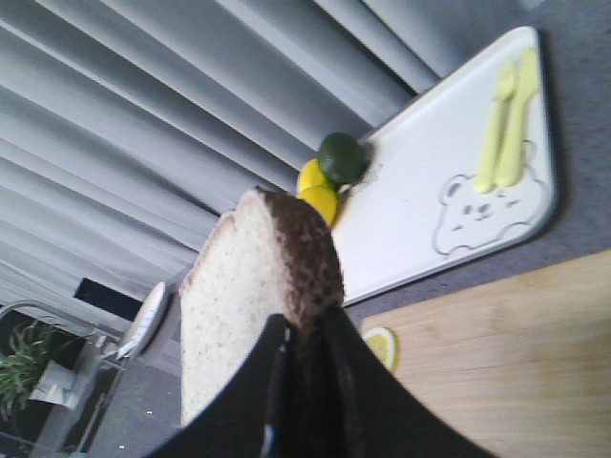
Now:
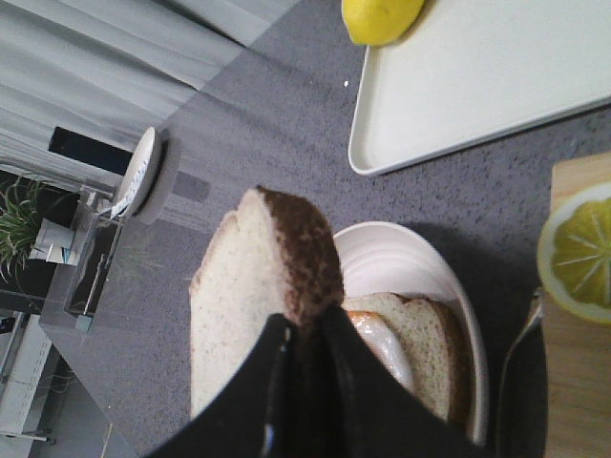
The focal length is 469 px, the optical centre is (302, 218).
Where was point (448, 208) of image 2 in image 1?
hidden
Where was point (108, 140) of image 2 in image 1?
[124, 291]
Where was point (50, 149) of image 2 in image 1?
[75, 296]
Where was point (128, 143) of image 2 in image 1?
[140, 294]
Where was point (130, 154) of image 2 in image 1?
[140, 303]
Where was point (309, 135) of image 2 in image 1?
hidden
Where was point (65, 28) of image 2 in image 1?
[109, 209]
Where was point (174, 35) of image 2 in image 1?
[188, 219]
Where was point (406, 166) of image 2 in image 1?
hidden
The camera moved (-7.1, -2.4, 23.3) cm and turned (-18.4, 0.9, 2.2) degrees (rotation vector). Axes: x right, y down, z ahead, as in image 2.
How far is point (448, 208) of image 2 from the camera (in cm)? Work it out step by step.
Match in image 1: hidden, so can't triangulate
Depth: about 29.1 cm
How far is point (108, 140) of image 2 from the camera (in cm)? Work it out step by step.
Match in image 1: (124, 291)
Lens distortion: small
Corrected for the turn = (124, 291) rotated by (18.4, -0.9, -2.2) degrees = (116, 146)
Shift in x = 116 - 108 = 8 px, too small to triangulate
Depth: about 130.9 cm
